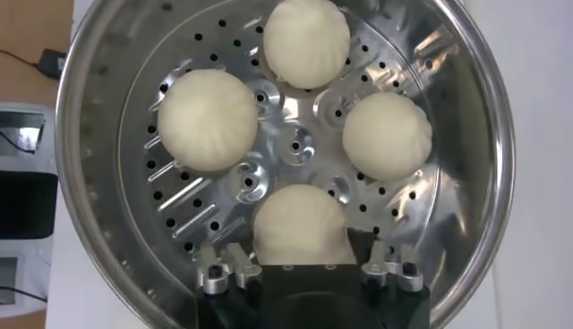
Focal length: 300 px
Relative to the camera, pixel (245, 38) sits at a depth of 26 cm.
Seen from the camera, of pixel (527, 293) and pixel (363, 281) the further one is pixel (527, 293).
The z-distance from the camera to pixel (507, 307) is 42 cm.
From where the picture was taken, pixel (274, 206) is about 24 cm away.
The camera sees pixel (535, 43) at a depth of 48 cm.
The depth of pixel (213, 121) is 20 cm.
Taking depth into account, pixel (274, 206) and pixel (363, 281) are 11 cm apart.
From pixel (507, 307) to pixel (245, 38) it is 50 cm.
